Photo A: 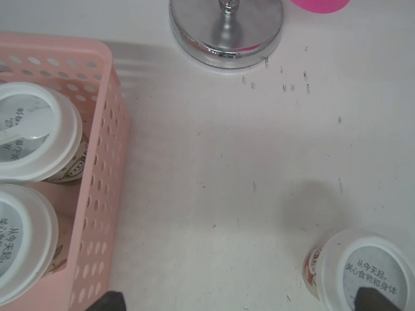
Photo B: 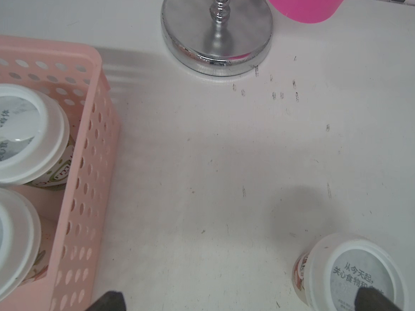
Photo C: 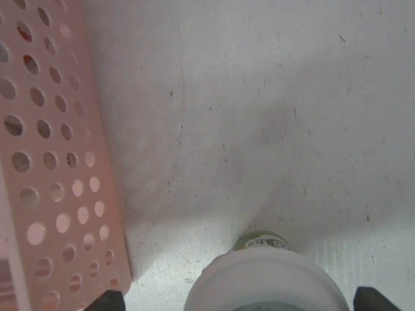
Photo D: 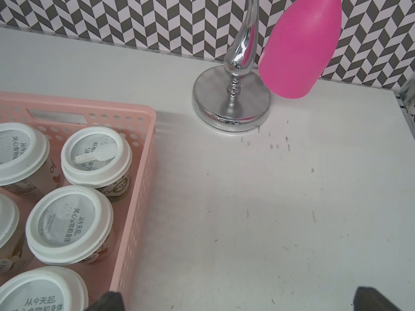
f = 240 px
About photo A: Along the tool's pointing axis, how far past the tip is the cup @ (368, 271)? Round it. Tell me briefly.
0.07 m along the approach axis.
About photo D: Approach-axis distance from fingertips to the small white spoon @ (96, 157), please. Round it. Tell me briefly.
0.18 m.
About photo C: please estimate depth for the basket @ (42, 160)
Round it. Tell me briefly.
Approximately 0.10 m.
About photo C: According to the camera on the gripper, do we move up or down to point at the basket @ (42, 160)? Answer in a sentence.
The gripper should go up.
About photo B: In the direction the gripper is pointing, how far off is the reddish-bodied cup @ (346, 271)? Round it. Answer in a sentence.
I'd say 0.07 m.
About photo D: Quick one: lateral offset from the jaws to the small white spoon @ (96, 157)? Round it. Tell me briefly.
Around 0.15 m left.
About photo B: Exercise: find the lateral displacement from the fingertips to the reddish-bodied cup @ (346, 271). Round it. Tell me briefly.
0.09 m right, more or less.
